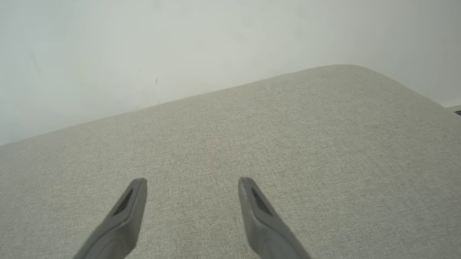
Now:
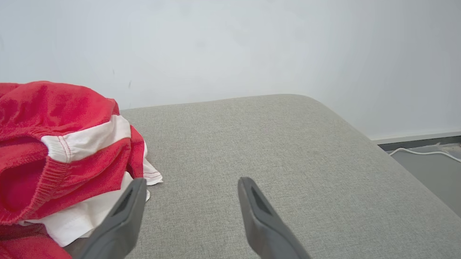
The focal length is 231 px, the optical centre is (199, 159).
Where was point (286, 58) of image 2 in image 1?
[324, 25]
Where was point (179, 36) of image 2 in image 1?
[201, 21]
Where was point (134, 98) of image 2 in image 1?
[163, 92]
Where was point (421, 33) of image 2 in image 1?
out of view
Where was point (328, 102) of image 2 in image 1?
[379, 70]
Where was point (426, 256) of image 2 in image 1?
out of view
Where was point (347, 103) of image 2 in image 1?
[403, 69]
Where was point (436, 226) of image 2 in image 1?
out of view
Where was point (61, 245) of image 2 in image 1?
hidden
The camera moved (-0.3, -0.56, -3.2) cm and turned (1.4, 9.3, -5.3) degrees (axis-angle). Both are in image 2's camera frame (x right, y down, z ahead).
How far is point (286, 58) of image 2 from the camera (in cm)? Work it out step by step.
In image 1: (324, 25)
Lens distortion: small
Without the rotation = (324, 25) rotated by (-1.4, -9.3, 5.3) degrees = (288, 51)
Disparity in y = 51 - 58 = -7 px, too small to triangulate
Depth by eye: about 60.7 cm
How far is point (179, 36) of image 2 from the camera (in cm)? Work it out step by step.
In image 1: (201, 21)
Lens distortion: small
Without the rotation = (201, 21) rotated by (-1.4, -9.3, 5.3) degrees = (176, 27)
Disparity in y = 27 - 36 = -9 px, too small to triangulate
Depth by eye: about 54.1 cm
